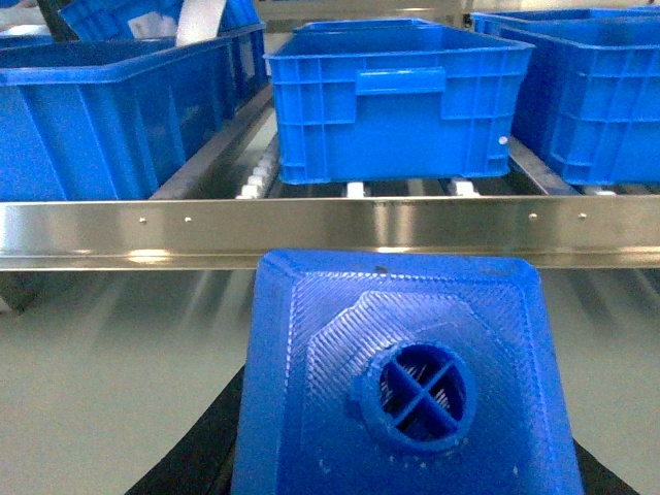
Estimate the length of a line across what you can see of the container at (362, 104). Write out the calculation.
Physical size ~ 29.5 cm
Edge pixels: (275, 108), (514, 99)
Size in pixels = sqrt((514 - 275)**2 + (108 - 99)**2) = 239 px
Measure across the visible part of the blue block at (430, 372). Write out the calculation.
Physical size ~ 4.9 cm
Edge pixels: (245, 372), (558, 372)
Size in pixels = 558 - 245 = 313 px
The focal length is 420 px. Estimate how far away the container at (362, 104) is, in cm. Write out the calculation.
Distance from the camera = focal length * physical size / size in pixels = 420 * 29.5 / 239 = 51.8 cm
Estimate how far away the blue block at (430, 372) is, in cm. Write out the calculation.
Distance from the camera = focal length * physical size / size in pixels = 420 * 4.9 / 313 = 6.6 cm
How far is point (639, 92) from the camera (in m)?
0.470
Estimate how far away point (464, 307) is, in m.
0.065
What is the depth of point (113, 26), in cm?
88.1
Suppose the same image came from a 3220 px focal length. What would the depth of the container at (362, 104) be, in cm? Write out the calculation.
Distance from the camera = focal length * physical size / size in pixels = 3220 * 29.5 / 239 = 397.4 cm
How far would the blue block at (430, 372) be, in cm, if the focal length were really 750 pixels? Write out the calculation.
Distance from the camera = focal length * physical size / size in pixels = 750 * 4.9 / 313 = 11.7 cm
